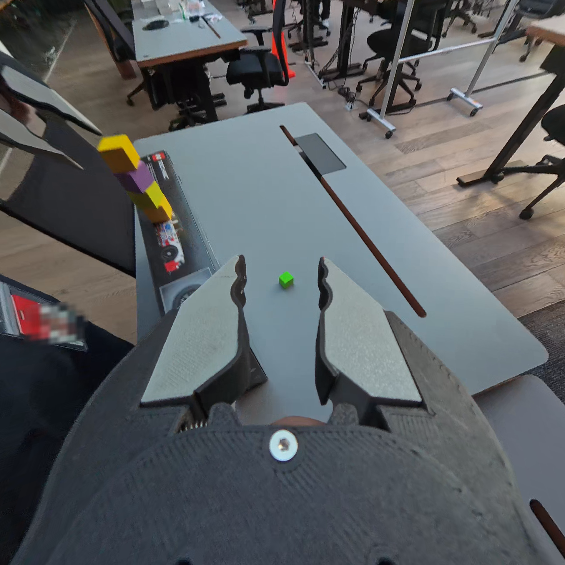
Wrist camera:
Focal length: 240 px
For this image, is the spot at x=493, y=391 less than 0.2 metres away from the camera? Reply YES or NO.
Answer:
NO.
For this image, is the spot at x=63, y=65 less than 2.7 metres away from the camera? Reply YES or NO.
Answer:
NO.
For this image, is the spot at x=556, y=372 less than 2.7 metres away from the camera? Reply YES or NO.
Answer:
YES.
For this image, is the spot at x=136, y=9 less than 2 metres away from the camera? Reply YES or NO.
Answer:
NO.
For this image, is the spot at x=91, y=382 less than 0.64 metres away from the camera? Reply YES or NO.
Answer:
YES.
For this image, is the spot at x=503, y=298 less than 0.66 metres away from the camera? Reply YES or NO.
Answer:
NO.
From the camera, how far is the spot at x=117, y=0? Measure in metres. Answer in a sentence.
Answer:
Relative to the camera, the spot at x=117, y=0 sits at a depth of 2.74 metres.
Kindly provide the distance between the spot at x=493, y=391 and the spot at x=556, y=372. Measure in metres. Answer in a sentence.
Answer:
The spot at x=556, y=372 lies at a distance from the spot at x=493, y=391 of about 1.06 metres.
